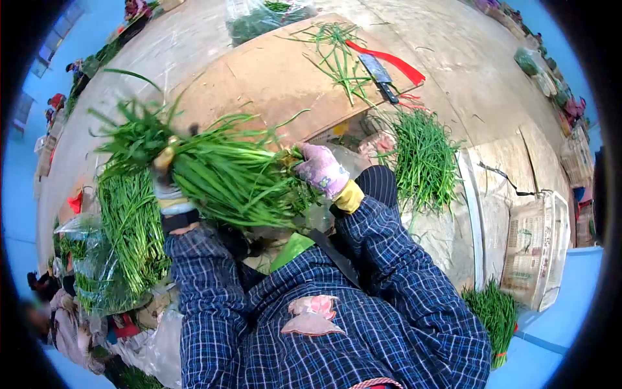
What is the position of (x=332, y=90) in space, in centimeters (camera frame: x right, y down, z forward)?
(9.0, -34.5, 57.8)

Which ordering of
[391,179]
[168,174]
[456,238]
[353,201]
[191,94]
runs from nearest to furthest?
[168,174], [353,201], [391,179], [191,94], [456,238]

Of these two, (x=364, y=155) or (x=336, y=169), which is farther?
(x=364, y=155)

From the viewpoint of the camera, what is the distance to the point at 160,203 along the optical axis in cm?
26.8

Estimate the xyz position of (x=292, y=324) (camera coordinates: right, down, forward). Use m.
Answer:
(-0.017, 0.171, 0.227)

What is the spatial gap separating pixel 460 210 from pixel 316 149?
99.4cm

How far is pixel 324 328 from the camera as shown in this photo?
210mm

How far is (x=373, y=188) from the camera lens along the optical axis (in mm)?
456

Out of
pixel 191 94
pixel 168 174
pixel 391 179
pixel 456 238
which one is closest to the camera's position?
pixel 168 174

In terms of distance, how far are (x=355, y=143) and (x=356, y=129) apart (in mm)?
82

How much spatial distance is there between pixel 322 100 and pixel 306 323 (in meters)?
0.595

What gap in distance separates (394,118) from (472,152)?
542 mm

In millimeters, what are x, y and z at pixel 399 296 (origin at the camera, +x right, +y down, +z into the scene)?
(156, 166, 274)

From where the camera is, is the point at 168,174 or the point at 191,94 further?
the point at 191,94

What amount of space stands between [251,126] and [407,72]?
2.023 ft

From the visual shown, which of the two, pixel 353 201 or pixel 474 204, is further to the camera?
pixel 474 204

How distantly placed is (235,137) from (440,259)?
1.052 metres

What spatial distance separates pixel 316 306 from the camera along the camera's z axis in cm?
28.7

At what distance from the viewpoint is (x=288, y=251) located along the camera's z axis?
2.045ft

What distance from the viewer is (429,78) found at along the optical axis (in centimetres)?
102.8

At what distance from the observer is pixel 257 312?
0.386m

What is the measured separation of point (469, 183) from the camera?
85.4 cm

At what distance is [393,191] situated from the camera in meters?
0.458
